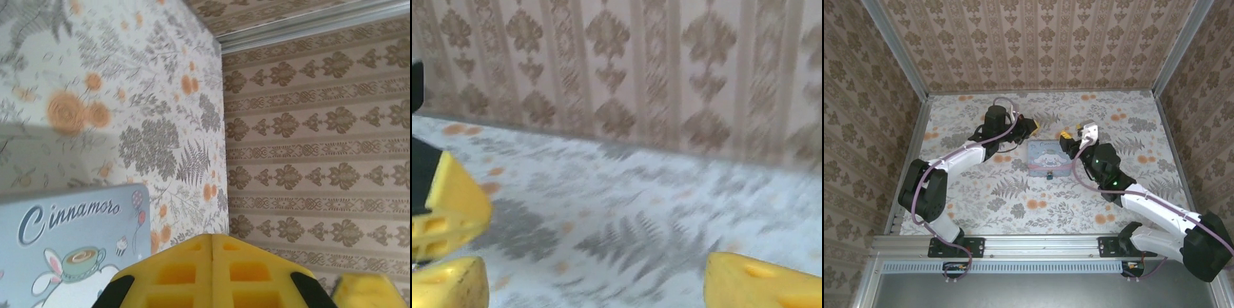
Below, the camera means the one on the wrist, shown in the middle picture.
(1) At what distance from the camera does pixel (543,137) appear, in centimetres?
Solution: 66.3 centimetres
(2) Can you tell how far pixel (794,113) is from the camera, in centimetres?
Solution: 53.9 centimetres
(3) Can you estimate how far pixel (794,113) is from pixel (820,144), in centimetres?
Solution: 5.4 centimetres
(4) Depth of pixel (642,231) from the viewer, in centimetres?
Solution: 47.6 centimetres
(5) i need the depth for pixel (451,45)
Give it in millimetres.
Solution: 697 millimetres
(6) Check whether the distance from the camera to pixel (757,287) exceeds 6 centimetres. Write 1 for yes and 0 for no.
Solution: 1
